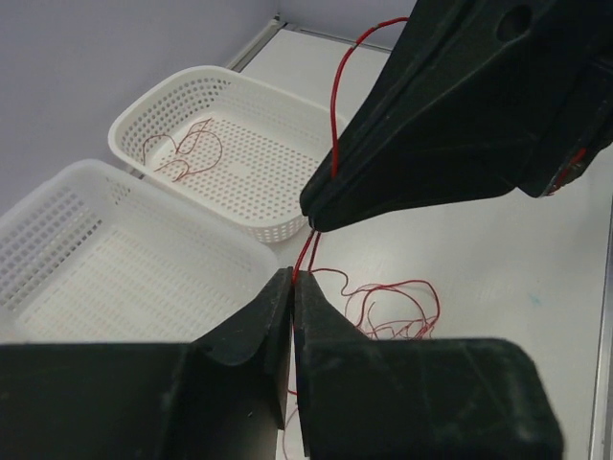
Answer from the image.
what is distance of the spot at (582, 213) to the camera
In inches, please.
21.8 inches or so.

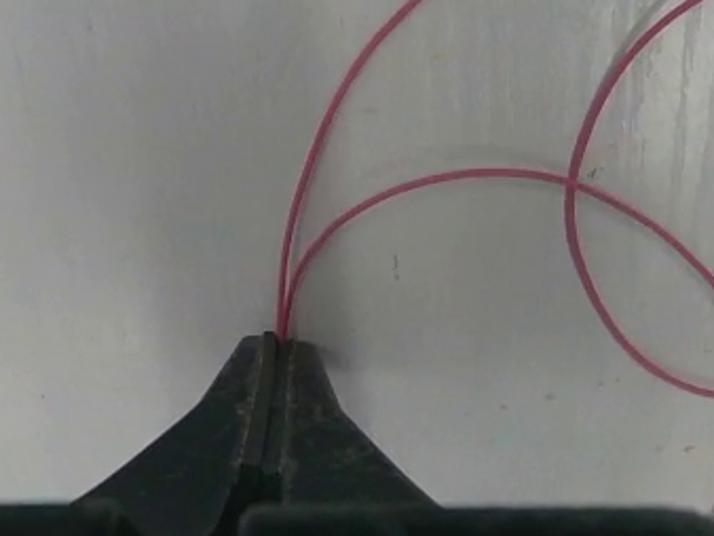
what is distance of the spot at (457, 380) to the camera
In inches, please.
6.1 inches or so.

